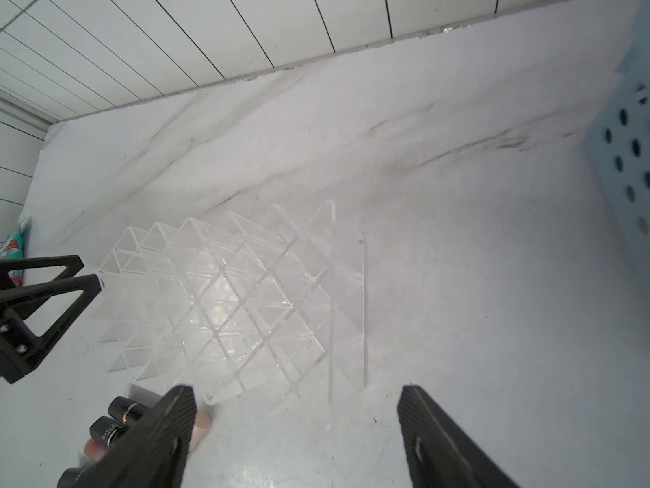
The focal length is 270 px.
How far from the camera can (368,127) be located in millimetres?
236

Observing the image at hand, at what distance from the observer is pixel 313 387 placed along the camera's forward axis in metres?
0.206

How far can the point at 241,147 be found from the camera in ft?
0.953

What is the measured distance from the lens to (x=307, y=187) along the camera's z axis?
0.246 m

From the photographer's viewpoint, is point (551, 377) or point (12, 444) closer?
point (551, 377)

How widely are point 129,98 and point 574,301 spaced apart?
58.2cm

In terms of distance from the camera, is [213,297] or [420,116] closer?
[420,116]

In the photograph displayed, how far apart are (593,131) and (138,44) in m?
0.453

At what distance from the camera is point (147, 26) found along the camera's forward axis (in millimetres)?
302

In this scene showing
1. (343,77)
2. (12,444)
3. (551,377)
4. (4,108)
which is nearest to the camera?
(551,377)

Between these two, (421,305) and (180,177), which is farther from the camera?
(180,177)

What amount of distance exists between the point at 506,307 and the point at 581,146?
9.9cm

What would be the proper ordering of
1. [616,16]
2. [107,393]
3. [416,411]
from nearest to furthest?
[416,411] → [616,16] → [107,393]

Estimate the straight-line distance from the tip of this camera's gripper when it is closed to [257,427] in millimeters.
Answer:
155

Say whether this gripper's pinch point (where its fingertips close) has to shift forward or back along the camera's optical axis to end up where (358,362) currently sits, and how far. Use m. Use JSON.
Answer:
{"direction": "forward", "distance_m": 0.103}

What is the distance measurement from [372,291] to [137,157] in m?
0.381

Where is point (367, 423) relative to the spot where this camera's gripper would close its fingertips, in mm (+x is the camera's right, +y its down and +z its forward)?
(37, 62, 93)

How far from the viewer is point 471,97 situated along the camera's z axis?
0.209 m

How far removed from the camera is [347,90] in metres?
0.253

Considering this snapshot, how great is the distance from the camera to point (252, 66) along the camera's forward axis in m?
0.324

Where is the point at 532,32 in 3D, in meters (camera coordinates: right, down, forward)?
(0.141, -0.135, 0.204)

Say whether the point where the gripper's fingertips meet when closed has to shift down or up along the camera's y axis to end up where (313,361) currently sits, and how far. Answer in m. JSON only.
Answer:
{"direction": "down", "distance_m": 0.033}

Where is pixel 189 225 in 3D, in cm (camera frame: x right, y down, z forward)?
(-15.4, -1.9, 29.3)

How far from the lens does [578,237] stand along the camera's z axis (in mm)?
170

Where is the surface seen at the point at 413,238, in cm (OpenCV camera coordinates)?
(6.1, -0.4, 20.2)

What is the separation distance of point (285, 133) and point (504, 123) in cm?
17.8

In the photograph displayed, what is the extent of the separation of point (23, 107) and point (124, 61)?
357mm
